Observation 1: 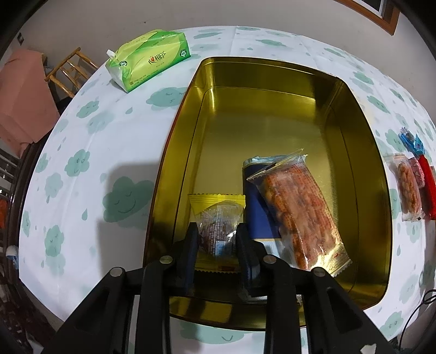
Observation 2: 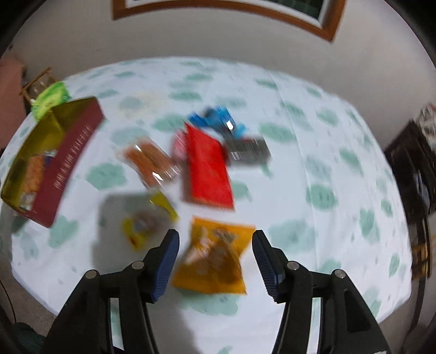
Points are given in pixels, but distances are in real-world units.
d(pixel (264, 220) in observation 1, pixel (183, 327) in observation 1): 12 centimetres
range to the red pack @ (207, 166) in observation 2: 18 centimetres
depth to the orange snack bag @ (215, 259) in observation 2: 15 centimetres
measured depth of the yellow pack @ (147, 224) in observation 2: 15 centimetres
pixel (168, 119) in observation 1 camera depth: 18 centimetres
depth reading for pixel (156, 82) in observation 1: 22 centimetres
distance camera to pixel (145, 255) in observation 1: 8 centimetres
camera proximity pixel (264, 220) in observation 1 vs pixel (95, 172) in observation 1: Pixel (264, 220) in observation 1
